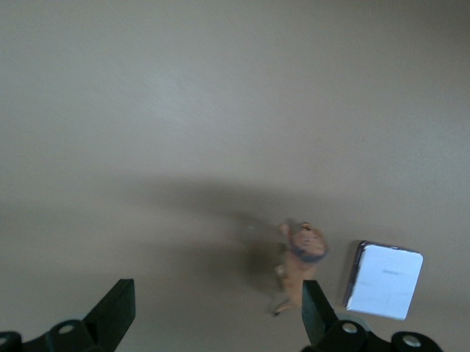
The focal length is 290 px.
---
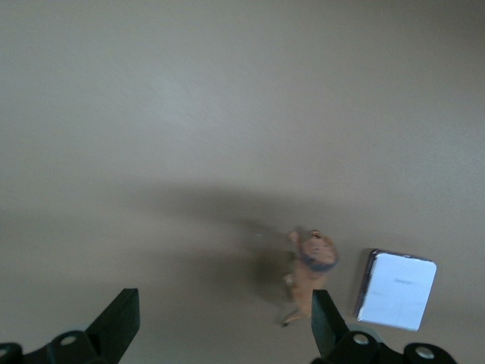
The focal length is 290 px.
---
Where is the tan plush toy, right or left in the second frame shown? right
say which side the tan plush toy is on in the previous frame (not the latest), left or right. right
